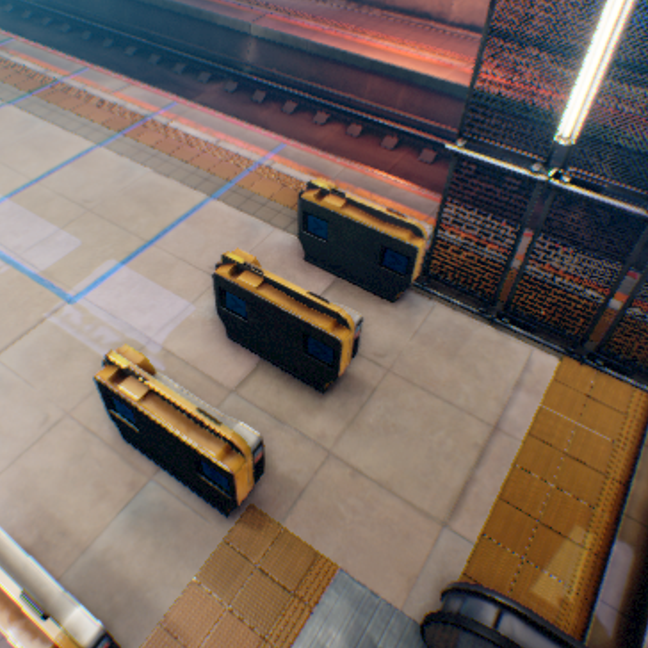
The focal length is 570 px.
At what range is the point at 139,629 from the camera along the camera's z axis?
5.69m

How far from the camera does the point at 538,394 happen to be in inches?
308

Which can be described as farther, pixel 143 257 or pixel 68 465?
pixel 143 257

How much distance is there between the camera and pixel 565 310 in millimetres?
8102

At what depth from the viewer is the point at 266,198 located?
33.9 ft

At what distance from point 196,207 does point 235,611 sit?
21.7 ft

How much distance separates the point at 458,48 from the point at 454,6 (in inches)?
51.1

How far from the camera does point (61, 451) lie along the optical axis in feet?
22.4

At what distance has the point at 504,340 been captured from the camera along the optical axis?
8385 mm

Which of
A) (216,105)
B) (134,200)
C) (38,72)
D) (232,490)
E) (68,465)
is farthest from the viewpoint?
(216,105)

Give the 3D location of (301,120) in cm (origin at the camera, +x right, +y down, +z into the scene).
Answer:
(-62, -539, 1460)

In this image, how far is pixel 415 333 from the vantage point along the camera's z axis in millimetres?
8370

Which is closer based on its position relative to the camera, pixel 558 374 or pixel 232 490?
pixel 232 490

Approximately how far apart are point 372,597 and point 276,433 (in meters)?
2.10

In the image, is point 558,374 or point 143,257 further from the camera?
point 143,257

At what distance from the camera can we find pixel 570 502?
6863mm

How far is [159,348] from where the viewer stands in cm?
792

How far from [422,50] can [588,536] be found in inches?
496

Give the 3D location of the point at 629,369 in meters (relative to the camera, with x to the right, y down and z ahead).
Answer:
(4.05, 0.57, 8.02)

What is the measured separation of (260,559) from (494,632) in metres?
2.47

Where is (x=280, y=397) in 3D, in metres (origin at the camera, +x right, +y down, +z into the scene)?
(-0.60, 0.94, 7.52)

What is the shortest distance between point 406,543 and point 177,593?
97.0 inches

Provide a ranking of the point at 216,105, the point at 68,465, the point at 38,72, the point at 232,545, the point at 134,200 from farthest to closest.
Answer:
the point at 216,105 > the point at 38,72 > the point at 134,200 > the point at 68,465 > the point at 232,545
